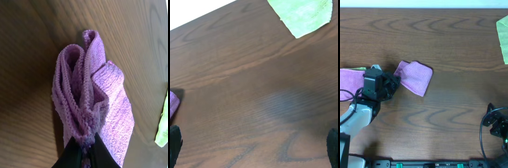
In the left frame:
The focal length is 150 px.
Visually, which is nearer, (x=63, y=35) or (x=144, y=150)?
(x=63, y=35)

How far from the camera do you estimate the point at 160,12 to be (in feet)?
1.250

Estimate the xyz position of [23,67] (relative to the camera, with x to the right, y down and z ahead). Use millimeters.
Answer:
(-51, -14, 125)

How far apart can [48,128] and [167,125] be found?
1.771ft

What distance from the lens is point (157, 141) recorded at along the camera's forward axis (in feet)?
1.688

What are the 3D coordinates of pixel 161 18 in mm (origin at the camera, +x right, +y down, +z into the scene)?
(202, -170, 394)

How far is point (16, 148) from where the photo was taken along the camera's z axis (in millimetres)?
131

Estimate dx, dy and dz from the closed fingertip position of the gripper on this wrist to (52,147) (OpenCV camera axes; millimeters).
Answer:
(-32, 35, 67)

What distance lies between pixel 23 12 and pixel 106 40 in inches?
4.84

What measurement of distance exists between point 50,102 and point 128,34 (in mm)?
185

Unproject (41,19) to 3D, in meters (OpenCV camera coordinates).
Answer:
(-0.037, -0.056, 0.132)

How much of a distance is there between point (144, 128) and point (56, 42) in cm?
35.8

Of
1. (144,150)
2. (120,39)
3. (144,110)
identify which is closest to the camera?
(120,39)

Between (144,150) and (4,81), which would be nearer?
(4,81)

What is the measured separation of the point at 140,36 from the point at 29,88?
0.826ft

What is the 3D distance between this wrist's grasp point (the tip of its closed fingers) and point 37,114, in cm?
6.3

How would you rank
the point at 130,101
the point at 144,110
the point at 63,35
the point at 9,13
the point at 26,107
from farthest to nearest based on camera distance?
the point at 144,110 → the point at 130,101 → the point at 63,35 → the point at 26,107 → the point at 9,13

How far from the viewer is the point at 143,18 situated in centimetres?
30.1

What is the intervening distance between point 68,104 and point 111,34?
0.155 m

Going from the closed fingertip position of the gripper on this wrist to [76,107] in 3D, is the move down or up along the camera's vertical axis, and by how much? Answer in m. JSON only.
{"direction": "up", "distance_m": 0.019}

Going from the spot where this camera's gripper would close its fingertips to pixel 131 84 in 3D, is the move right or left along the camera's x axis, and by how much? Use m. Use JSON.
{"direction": "right", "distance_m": 0.096}

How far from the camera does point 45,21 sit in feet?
0.446

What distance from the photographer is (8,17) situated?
111 millimetres

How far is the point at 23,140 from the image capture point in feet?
0.440

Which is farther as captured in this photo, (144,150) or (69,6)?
(144,150)

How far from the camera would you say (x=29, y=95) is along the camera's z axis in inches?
5.23

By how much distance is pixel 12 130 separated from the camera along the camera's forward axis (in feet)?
0.412
